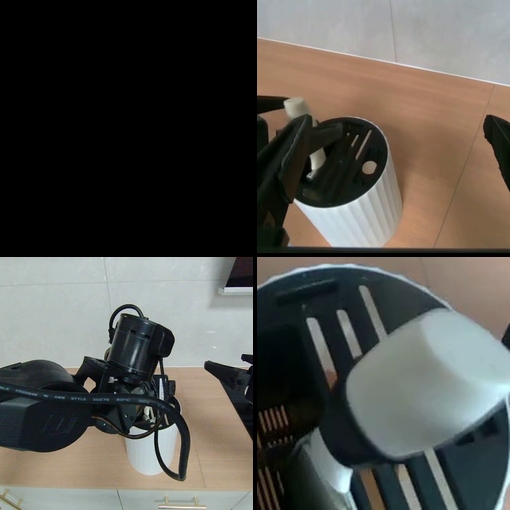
Relative to the camera, the spot at [359, 490] sits at a depth of 6.9 inches.
From the lens, the spot at [475, 498] is about 7.0 inches away.
The camera is separated from the spot at [384, 480] by 7.0 inches.
The spot at [335, 348] has a depth from the camera of 7.6 inches.
By my estimate, the spot at [337, 279] is 8.0 inches from the camera.
